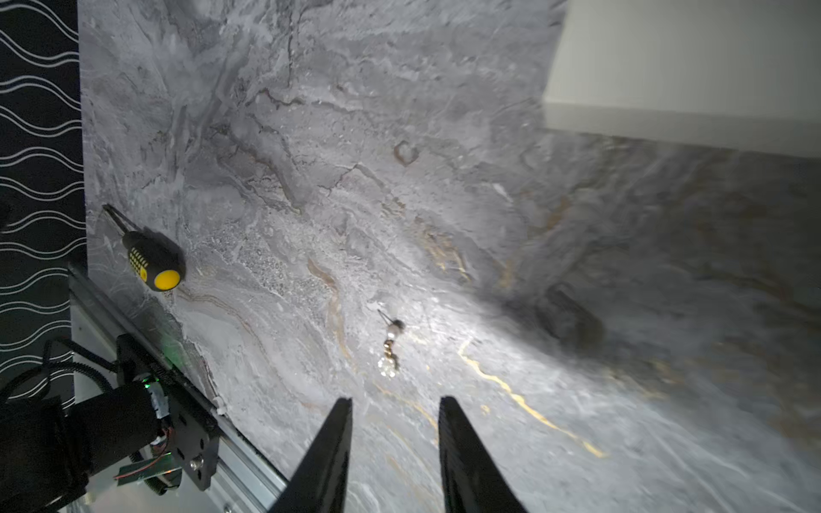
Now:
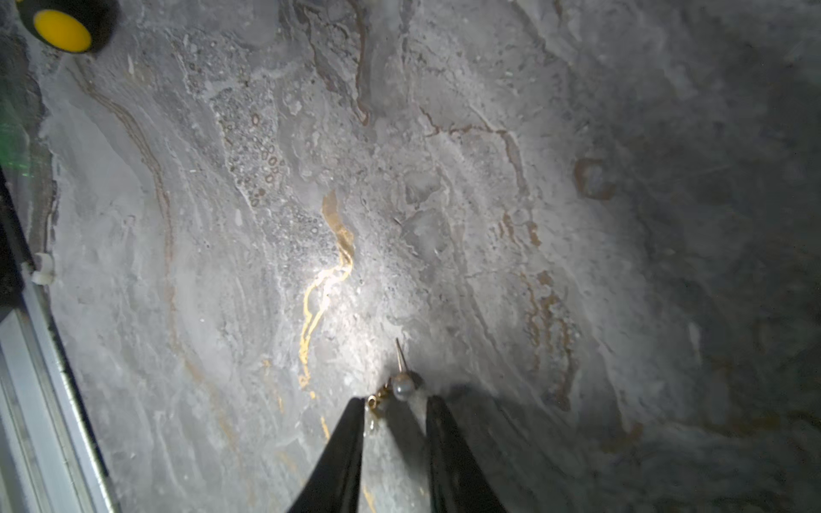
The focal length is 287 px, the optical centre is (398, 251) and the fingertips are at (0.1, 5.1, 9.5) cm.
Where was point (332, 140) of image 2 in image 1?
[293, 233]
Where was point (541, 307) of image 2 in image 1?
[426, 236]
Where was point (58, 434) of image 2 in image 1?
[271, 490]
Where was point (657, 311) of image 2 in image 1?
[475, 192]
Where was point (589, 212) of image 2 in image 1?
[414, 170]
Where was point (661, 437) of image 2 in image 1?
[523, 256]
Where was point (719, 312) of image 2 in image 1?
[501, 167]
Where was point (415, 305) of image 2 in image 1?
[375, 284]
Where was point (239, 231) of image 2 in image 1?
[284, 313]
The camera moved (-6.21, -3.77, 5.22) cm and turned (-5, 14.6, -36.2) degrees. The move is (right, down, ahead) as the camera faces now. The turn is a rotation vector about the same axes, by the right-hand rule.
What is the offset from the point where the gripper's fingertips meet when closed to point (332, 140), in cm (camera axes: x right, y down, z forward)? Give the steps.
Match in image 1: (293, 233)
Lens distortion: small
Corrected for the turn = (293, 233) rotated by (5, -14.6, 36.2) degrees = (248, 113)
Shift in x = 248 - 332 = -84 px
Pixels from centre = 248 - 398 = -150 px
Depth = (focal length · move right - pixels from centre · move ahead) / shift = (287 · (-6.21) - (-150) · 5.22) / (-84) = (-1782.27 - (-783)) / (-84) = -999.27 / (-84) = 11.9 cm
Right of the camera ≈ -2.7 cm
Down from the camera ≈ -4.3 cm
From the fingertips = (right, down, depth) - fingertips = (-2.7, -4.3, 11.9) - (0.1, 5.1, 9.5) = (-2.8, -9.4, 2.4) cm
If I closed now, would that point be between the fingertips? no
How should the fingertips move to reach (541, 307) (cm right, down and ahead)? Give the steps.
Match in image 1: (426, 236)
Lens distortion: small
Corrected for the turn = (426, 236) rotated by (5, -14.6, 36.2) degrees = (368, 209)
Shift in x = 368 - 541 = -173 px
Pixels from centre = 368 - 398 = -30 px
Depth = (focal length · move right - pixels from centre · move ahead) / shift = (287 · (-6.21) - (-30) · 5.22) / (-173) = (-1782.27 - (-156.6)) / (-173) = -1625.67 / (-173) = 9.4 cm
Right of the camera = (x - centre x) · depth / focal length = (541 - 398) · 9.4 / 287 = 4.7 cm
Down from the camera = (y - centre y) · depth / focal length = (307 - 251) · 9.4 / 287 = 1.8 cm
From the fingertips = (right, down, depth) - fingertips = (4.7, 1.8, 9.4) - (0.1, 5.1, 9.5) = (4.6, -3.3, -0.1) cm
If I closed now, would that point be between the fingertips? no
